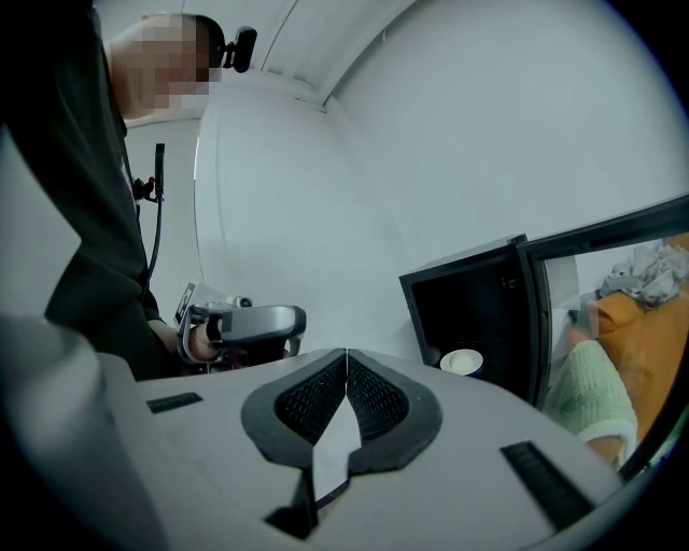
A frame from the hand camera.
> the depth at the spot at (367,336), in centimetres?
80 centimetres or so.
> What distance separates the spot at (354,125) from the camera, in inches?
Roughly 41 inches.
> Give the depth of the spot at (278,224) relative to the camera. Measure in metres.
About 0.70 metres.
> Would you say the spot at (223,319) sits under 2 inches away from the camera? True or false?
false
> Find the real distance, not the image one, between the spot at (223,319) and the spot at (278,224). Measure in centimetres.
They're about 66 centimetres apart.
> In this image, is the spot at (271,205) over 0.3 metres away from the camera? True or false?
true
